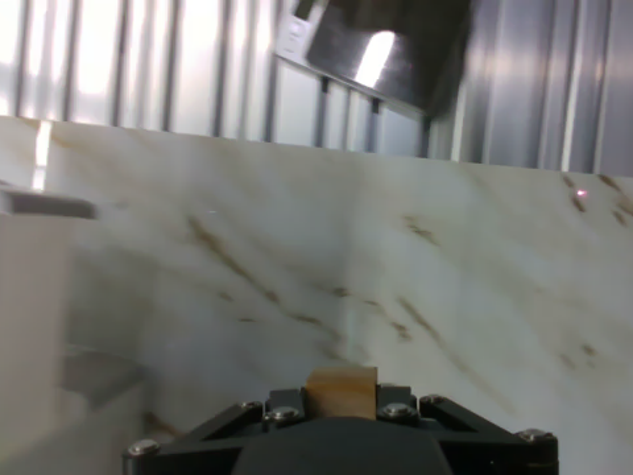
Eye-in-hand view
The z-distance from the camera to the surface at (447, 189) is 17.3 in.
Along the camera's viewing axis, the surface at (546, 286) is 17.1 in out.
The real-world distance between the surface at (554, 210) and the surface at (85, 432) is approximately 13.9 in.
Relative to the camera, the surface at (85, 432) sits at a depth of 15.1 in.
